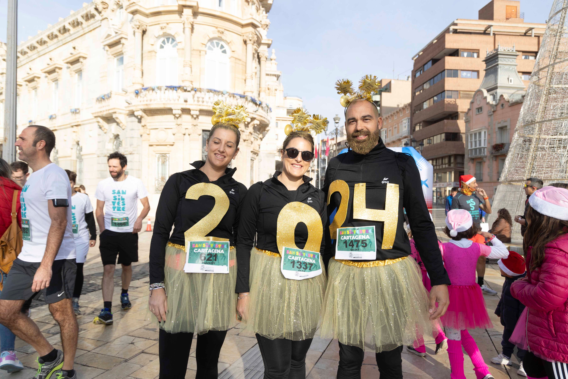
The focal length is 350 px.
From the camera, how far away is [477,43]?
146ft

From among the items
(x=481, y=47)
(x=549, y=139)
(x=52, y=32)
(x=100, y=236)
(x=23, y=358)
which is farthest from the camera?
(x=481, y=47)

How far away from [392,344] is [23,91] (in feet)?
139

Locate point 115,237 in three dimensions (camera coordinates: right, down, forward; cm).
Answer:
(-244, 69, 511)

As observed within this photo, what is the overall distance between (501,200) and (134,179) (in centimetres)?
1257

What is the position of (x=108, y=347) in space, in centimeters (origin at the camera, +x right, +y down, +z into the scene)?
(-197, 178, 398)

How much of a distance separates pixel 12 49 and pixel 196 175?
251 inches

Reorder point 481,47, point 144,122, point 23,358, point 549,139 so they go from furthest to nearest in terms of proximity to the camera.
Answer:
point 481,47 → point 144,122 → point 549,139 → point 23,358

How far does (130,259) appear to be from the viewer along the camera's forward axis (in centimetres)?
521

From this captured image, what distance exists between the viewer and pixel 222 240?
8.85ft

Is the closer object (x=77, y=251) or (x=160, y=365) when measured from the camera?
(x=160, y=365)

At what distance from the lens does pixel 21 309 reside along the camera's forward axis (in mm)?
3195

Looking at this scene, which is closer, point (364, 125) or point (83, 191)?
point (364, 125)

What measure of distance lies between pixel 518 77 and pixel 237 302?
40590mm

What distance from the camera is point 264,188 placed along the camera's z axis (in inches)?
105

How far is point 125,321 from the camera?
15.8 feet

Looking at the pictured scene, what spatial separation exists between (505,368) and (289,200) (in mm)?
3067

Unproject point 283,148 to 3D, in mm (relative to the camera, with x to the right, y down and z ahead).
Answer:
(-4, -320, 2746)

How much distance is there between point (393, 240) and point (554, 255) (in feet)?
3.28

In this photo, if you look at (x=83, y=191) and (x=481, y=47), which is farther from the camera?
(x=481, y=47)

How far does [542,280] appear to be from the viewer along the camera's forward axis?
231 centimetres

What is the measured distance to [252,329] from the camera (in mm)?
2463

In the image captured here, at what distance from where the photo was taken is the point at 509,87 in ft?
112
